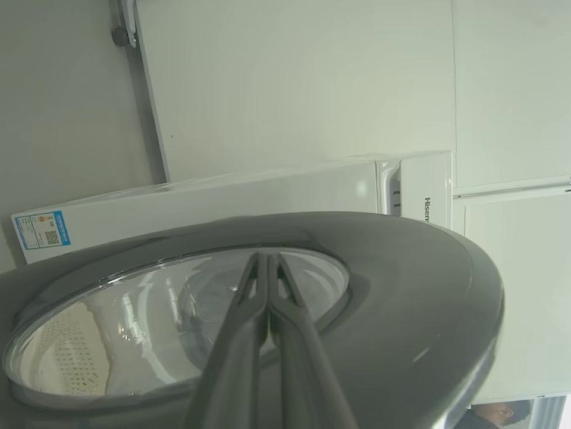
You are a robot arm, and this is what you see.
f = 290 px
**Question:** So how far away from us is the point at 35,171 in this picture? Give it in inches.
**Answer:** Approximately 19.8 inches.

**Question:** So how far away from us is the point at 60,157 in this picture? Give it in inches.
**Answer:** Approximately 22.1 inches.

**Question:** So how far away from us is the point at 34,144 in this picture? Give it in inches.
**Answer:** Approximately 19.9 inches.

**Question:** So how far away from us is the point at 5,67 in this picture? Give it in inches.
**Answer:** Approximately 18.2 inches.

